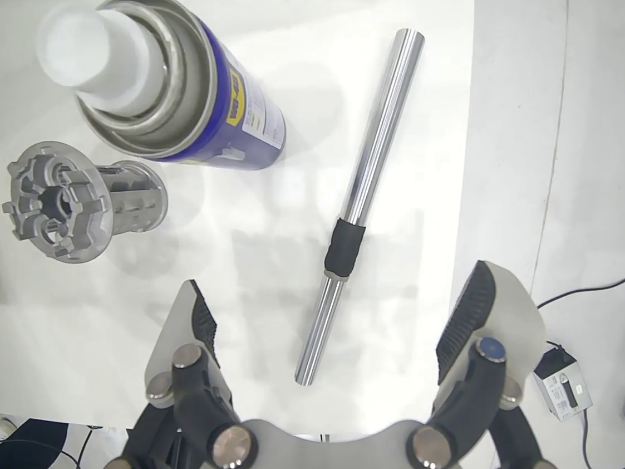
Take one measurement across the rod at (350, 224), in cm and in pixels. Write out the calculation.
Actual size: about 23.7 cm
Edge pixels: (300, 385), (412, 29)
Size in pixels = sqrt((412 - 300)^2 + (385 - 29)^2) = 373 px
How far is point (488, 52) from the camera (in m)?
0.657
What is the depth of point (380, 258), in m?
0.184
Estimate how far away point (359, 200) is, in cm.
16.4
